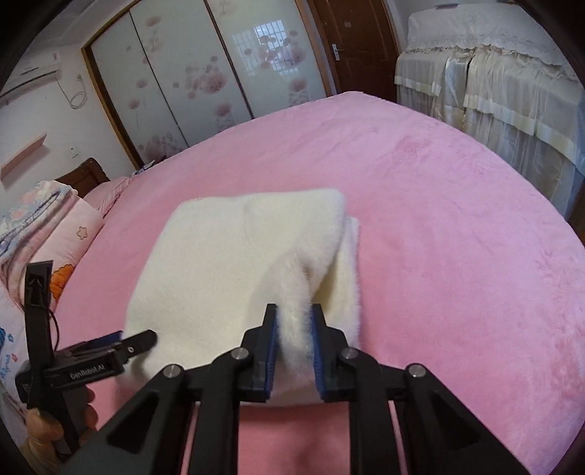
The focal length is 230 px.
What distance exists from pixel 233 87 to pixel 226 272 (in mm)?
2056

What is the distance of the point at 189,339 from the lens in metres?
0.183

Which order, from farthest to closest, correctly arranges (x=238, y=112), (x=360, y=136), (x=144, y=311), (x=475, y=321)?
(x=238, y=112) > (x=360, y=136) > (x=144, y=311) > (x=475, y=321)

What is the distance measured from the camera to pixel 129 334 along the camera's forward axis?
20.3cm

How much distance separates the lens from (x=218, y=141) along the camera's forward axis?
3.515 feet

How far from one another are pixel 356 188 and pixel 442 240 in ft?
0.587

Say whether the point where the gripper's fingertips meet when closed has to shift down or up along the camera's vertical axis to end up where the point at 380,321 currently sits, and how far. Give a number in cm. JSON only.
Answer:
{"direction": "down", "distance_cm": 3.3}

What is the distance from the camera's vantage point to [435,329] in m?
0.174

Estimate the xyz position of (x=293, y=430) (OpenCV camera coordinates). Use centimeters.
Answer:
(0.1, 15.5, 14.8)

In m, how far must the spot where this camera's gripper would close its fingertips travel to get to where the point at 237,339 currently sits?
0.074

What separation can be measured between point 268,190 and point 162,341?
35.6 centimetres

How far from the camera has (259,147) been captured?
2.344ft

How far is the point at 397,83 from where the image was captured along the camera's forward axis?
1274mm

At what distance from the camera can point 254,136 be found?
0.871 metres

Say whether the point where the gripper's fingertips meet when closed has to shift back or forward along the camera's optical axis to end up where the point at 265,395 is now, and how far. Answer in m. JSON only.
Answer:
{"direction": "back", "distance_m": 0.066}

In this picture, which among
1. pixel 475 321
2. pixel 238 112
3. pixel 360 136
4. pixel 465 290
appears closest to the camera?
pixel 475 321

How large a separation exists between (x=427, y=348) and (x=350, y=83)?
2833 mm

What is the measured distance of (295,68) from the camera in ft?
4.829

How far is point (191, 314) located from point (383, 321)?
191mm

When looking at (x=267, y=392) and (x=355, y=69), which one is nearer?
(x=267, y=392)

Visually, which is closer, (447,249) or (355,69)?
(447,249)

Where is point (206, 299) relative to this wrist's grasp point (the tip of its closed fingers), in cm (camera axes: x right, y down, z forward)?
(-8.7, 1.1, 8.0)

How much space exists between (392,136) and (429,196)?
0.280 m

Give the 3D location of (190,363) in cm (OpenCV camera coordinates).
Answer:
(-9.0, 9.8, 16.5)

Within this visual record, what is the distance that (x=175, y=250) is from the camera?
274 millimetres

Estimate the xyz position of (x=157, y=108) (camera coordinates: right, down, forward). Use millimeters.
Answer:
(-1339, -1420, 1578)
